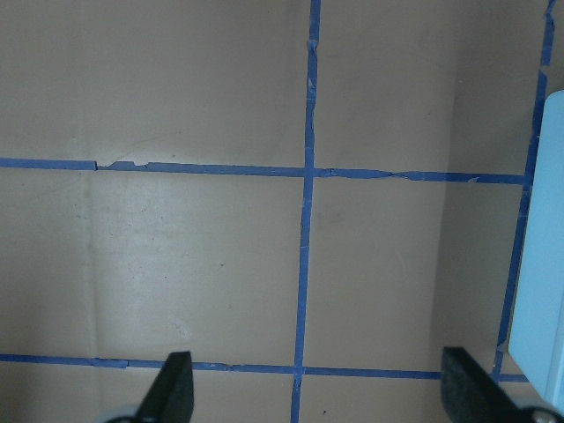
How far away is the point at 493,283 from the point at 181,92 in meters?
0.40

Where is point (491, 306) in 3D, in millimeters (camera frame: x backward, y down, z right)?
(-473, 110, 240)

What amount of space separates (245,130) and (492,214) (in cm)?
28.5

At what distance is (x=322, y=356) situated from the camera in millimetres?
491

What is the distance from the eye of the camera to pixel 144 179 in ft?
1.48

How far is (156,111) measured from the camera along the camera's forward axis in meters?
0.43

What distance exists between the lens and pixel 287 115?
433 millimetres

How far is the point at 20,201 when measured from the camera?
1.504 feet

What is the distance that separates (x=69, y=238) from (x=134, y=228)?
0.08m

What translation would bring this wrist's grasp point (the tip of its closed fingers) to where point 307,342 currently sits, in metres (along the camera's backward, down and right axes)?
(-0.327, 0.098, 0.017)

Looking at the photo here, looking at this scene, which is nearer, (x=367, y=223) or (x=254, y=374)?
(x=367, y=223)

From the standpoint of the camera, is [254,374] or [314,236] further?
[254,374]

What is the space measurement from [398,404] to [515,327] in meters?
0.17

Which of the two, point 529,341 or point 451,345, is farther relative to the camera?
point 451,345

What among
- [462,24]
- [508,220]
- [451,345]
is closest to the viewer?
[462,24]

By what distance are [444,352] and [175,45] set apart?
391 mm

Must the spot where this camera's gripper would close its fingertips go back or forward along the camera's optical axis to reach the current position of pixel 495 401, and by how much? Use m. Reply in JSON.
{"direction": "back", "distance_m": 0.050}

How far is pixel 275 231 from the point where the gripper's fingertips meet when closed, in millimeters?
303

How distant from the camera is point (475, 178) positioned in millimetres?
443

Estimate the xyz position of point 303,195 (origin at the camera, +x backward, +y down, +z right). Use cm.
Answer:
(-45.1, -1.8, 2.2)

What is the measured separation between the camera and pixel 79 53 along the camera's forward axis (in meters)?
0.42

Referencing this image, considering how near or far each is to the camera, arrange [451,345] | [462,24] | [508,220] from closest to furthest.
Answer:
[462,24]
[508,220]
[451,345]

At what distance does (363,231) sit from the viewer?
1.502ft

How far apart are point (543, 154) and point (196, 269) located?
1.293 feet

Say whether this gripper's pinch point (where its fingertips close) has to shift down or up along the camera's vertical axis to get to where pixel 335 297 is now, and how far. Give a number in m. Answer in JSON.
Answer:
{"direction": "down", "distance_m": 0.042}

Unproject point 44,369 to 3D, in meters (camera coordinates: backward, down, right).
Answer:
(-0.503, 0.195, -0.295)

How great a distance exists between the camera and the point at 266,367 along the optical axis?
0.49 m
